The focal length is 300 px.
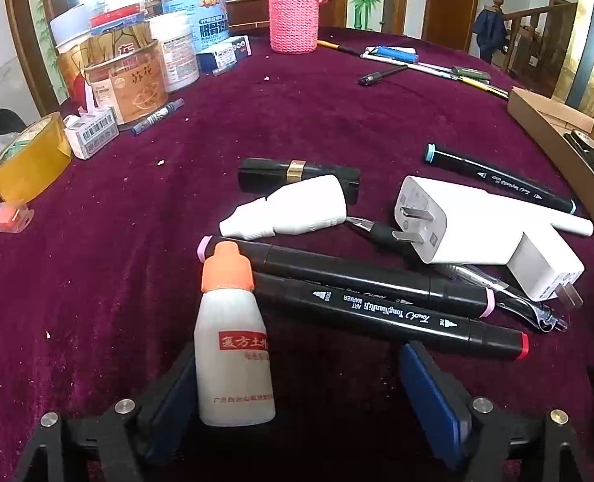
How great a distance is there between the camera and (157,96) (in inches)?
10.29

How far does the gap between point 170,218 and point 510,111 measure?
41.4cm

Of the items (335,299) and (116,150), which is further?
(116,150)

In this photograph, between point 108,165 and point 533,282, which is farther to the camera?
point 108,165

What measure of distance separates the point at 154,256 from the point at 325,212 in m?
0.095

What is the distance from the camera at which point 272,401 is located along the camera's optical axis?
9.3 centimetres

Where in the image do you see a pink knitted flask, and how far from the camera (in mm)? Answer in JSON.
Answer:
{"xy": [292, 12], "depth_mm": 347}

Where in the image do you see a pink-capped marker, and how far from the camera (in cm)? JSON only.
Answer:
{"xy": [366, 273], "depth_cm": 12.4}

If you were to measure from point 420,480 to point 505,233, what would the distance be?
117 millimetres

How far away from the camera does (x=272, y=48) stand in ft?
1.348

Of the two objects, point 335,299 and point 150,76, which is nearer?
point 335,299

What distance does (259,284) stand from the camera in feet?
0.406

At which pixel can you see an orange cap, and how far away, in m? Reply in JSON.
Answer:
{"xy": [228, 269], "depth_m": 0.110}

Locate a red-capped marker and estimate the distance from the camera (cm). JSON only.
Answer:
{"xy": [395, 318], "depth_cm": 11.0}

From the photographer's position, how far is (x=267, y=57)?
0.392 m

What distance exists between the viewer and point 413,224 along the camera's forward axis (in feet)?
0.448

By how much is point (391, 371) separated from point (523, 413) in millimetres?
73

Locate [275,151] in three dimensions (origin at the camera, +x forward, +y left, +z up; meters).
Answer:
(0.210, 0.016, 0.066)

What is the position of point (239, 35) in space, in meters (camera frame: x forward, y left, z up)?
(0.436, 0.104, 0.378)

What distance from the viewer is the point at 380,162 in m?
0.202

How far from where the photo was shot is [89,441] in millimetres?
48
